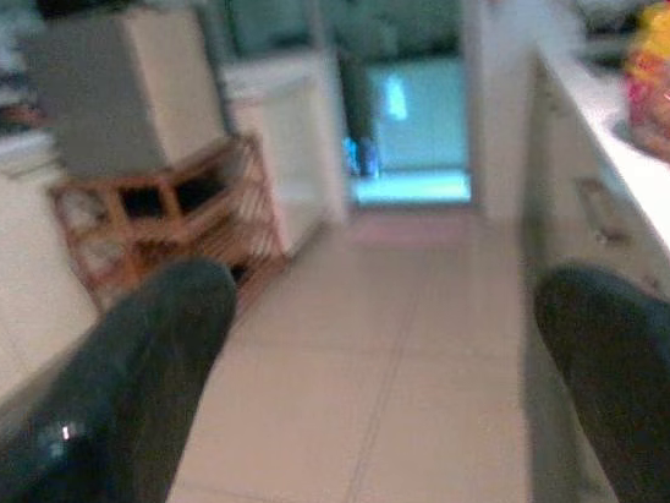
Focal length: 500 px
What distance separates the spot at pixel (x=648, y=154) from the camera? The camera is 49.1 cm from the spot at pixel (x=648, y=154).
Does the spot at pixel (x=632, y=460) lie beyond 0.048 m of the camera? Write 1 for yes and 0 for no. 1
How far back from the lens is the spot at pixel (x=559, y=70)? Looks like 99.1 cm.
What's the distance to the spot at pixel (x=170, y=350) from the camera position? Close to 7.8 cm.
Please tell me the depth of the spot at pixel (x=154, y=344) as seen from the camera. Approximately 7.3 cm.
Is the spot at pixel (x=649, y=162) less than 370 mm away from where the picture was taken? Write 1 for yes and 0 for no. 0
